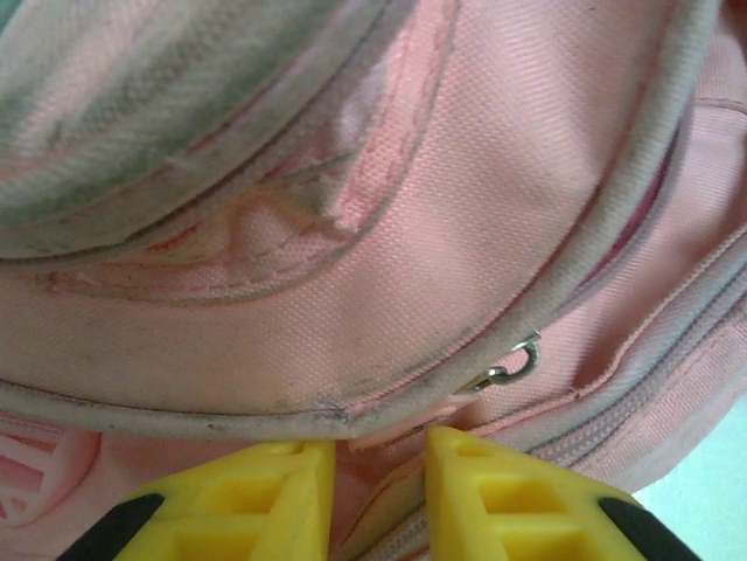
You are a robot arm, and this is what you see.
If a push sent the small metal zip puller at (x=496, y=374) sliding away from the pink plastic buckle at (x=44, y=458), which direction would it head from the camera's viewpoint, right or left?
right
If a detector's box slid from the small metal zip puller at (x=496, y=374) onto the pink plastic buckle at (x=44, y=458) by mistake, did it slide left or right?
left
